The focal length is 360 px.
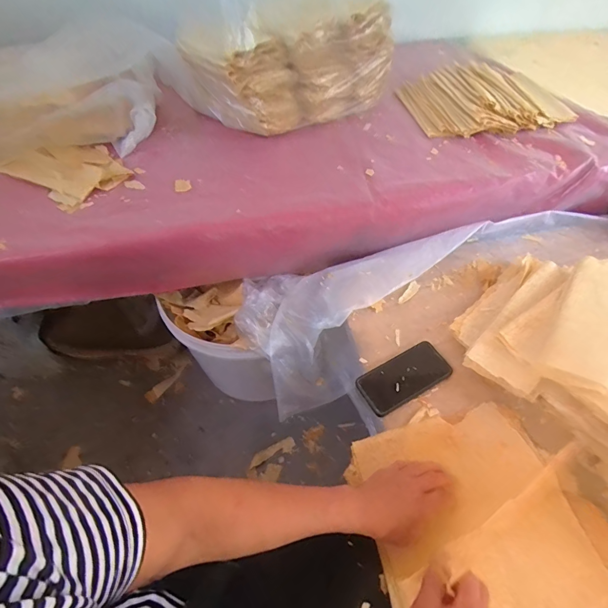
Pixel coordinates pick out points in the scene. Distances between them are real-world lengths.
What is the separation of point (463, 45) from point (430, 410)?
115.3 centimetres

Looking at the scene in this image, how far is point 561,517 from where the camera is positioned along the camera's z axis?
51.0 centimetres

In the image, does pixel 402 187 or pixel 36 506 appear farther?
pixel 402 187

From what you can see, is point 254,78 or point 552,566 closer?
point 552,566

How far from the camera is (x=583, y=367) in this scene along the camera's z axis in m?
0.54

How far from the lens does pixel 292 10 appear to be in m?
0.73

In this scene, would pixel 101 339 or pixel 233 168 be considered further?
pixel 101 339

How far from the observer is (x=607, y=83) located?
1019 millimetres

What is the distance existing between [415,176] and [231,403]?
2.742ft

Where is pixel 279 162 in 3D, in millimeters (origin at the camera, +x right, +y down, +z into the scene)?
(-58, -332, 850)

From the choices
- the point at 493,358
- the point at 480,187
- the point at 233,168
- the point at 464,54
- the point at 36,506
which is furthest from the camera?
the point at 464,54

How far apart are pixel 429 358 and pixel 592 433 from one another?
25.2cm

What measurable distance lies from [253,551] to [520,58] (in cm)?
140.5

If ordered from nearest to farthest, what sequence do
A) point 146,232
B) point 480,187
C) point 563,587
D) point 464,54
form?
1. point 563,587
2. point 146,232
3. point 480,187
4. point 464,54

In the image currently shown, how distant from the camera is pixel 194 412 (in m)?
1.12

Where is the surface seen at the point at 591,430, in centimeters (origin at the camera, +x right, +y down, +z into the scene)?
(43.1, 19.0, 54.2)

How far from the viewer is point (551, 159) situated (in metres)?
0.78

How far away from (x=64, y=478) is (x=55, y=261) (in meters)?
0.60

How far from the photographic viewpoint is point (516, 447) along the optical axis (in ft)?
1.87

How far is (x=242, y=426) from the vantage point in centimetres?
110.4

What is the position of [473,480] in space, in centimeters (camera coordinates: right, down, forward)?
(25.8, 26.9, 55.2)

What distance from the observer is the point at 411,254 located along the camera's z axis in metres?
0.77

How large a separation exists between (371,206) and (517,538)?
0.60 m
